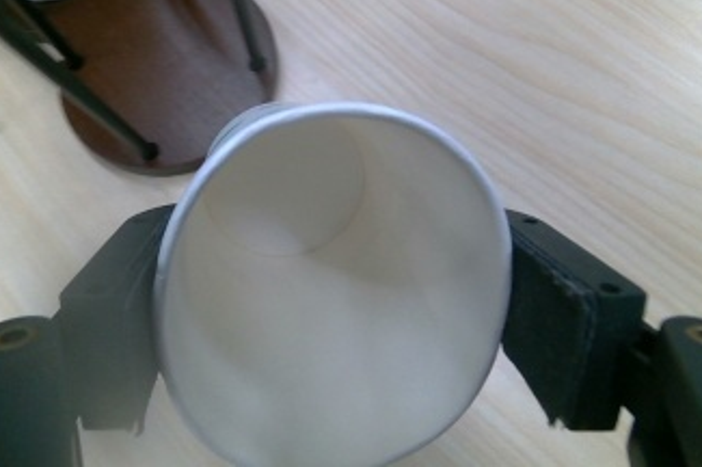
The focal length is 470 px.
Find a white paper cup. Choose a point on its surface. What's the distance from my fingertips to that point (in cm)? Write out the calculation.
Where the fingertips would meet: at (325, 242), depth ≈ 11.2 cm
White paper cup: at (331, 279), depth ≈ 14.1 cm
Forward = object depth - fingertip depth = 14.1 - 11.2 = 2.9 cm
Right of the fingertips ≈ 0.4 cm
Down from the fingertips ≈ 1.3 cm
Distance = sqrt(forward^2 + right^2 + down^2) = sqrt(2.9^2 + 0.4^2 + 1.3^2) = 3.2 cm
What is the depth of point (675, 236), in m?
0.190
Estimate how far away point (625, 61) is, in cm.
21.0
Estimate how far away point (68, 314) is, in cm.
6.7
